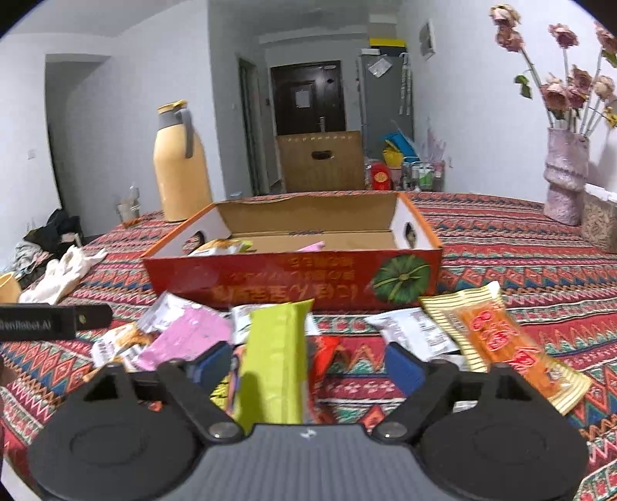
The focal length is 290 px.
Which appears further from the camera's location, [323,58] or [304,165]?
[323,58]

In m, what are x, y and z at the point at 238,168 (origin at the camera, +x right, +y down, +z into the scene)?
(-0.844, -1.294, 3.141)

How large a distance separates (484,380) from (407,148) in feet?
9.151

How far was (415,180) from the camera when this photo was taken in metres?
1.934

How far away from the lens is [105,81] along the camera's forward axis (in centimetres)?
217.4

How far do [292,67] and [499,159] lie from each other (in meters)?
4.290

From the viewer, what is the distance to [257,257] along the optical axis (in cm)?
27.4

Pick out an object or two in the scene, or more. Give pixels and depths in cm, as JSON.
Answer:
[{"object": "lime-green packet", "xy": [275, 365], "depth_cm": 16.5}, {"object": "orange striped packet", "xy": [500, 339], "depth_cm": 20.1}, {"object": "red box", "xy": [293, 278], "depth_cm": 28.3}, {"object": "red wrapper", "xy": [326, 354], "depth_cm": 21.1}, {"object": "patterned tablecloth", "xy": [520, 246], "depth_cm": 40.5}]

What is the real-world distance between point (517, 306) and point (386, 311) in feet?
0.535

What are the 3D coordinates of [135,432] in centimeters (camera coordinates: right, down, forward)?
(-3.8, 3.4, 4.8)

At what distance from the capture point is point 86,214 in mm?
3093

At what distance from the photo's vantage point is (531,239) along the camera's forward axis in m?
0.430

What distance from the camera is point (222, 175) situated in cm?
275.5

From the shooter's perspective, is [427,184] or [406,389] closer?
[406,389]

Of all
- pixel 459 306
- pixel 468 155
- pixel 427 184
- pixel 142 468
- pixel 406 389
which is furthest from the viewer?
pixel 427 184

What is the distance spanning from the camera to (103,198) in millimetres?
2959

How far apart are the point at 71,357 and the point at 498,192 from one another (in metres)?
1.541

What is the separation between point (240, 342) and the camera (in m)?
0.237
